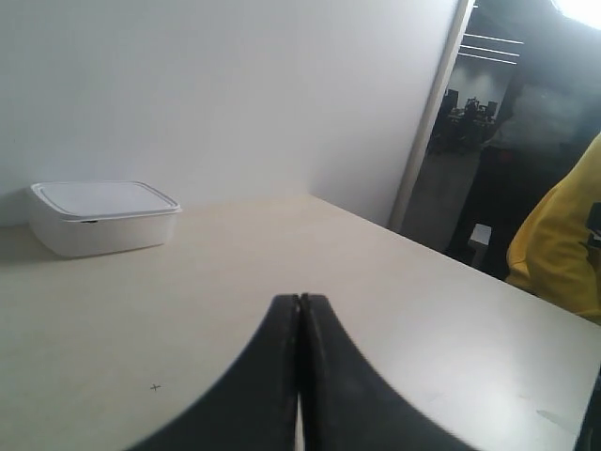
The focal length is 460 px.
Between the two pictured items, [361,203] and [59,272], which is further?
[361,203]

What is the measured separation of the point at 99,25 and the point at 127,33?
0.146ft

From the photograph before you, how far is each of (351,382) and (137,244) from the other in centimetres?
64.5

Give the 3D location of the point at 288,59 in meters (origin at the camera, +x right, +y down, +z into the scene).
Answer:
(-0.021, -0.306, 0.980)

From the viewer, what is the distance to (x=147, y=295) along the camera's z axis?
575mm

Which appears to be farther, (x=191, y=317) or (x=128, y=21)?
(x=128, y=21)

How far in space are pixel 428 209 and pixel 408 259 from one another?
7.048 ft

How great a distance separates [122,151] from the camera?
2.471ft

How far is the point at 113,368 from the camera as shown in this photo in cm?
44.1

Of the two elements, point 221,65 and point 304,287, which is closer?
point 304,287

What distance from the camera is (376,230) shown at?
104.2 cm

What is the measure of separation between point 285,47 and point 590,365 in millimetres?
766

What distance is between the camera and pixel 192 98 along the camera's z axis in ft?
2.706

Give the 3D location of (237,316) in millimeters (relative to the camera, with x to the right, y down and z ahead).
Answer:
(-77, 138, 574)

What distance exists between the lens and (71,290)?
1.791 feet

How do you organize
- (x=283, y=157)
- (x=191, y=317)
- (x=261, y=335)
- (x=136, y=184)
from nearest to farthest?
(x=261, y=335) < (x=191, y=317) < (x=136, y=184) < (x=283, y=157)

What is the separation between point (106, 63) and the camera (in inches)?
26.73

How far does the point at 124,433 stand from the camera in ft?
1.229

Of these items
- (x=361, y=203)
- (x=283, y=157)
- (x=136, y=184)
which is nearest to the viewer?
(x=136, y=184)

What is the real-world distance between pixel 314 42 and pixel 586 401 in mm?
814

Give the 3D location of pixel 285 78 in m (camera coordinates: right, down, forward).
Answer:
(-0.030, -0.271, 0.993)

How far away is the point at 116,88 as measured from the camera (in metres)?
0.706

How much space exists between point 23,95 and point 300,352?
64.2 centimetres
